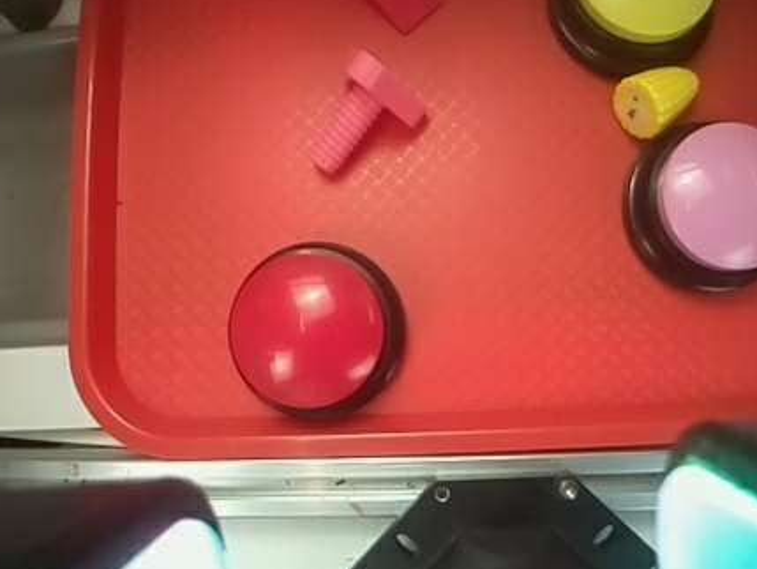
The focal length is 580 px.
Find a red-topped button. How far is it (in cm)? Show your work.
Pixel: (316, 326)
Opposite edges: (230, 330), (403, 330)
Apparent span = 403 − 230 = 173 px
True span ≈ 7.9 cm
Depth = focal length × true span / apparent span = 580 × 7.9 / 173 = 26.5 cm
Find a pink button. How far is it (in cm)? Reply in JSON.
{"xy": [724, 200], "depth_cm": 27.1}
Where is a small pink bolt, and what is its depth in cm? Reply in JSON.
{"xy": [364, 110], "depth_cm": 28.5}
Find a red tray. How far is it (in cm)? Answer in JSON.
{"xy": [496, 352], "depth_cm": 29.4}
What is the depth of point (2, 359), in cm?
29.4
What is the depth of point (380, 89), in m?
0.277
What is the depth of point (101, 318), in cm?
28.5
